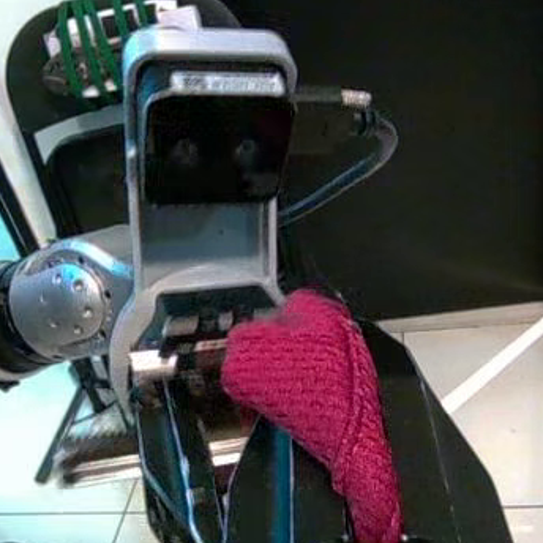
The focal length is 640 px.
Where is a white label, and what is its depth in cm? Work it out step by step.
Pixel: (256, 84)
Endpoints: (171, 82), (283, 84)
Size in the image = √((283 − 171)² + (84 − 82)²) = 112 px
Real size ≈ 3.0 cm
Distance from the camera = focal length × real size / size in the image = 640 × 3.0 / 112 = 17.1 cm
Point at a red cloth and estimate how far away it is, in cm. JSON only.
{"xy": [299, 368], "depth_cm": 7.7}
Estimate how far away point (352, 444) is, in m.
0.071
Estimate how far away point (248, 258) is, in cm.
19.8
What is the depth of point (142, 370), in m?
0.182
